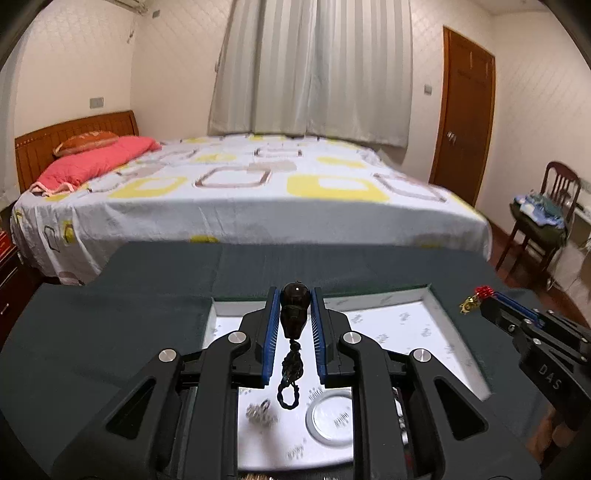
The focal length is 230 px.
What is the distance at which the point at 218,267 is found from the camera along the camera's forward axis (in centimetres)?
41.1

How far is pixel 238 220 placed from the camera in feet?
1.634

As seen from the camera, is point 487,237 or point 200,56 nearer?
point 487,237

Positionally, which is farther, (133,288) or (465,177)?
(465,177)

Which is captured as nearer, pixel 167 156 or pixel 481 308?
pixel 481 308

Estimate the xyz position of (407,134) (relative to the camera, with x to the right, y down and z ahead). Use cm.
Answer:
(96.5, -90.7, 165.7)

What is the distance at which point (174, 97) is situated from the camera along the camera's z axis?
1.486 m

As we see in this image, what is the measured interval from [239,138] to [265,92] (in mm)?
421

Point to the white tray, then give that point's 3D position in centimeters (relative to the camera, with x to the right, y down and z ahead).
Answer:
(458, 354), at (22.2, 15.8, 22.1)

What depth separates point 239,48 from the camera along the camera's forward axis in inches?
49.90

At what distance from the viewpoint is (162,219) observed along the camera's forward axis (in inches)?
19.39

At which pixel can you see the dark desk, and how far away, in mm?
(110, 332), 227 mm

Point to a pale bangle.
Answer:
(330, 417)

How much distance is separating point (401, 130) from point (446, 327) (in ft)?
6.115

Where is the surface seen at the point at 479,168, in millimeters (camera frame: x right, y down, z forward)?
(2039, -780, 1827)

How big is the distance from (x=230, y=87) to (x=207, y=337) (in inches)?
71.15

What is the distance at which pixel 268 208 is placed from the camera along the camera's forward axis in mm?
495

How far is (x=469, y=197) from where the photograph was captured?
2013mm

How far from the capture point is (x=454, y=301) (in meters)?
0.326

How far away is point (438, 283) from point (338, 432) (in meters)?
0.337
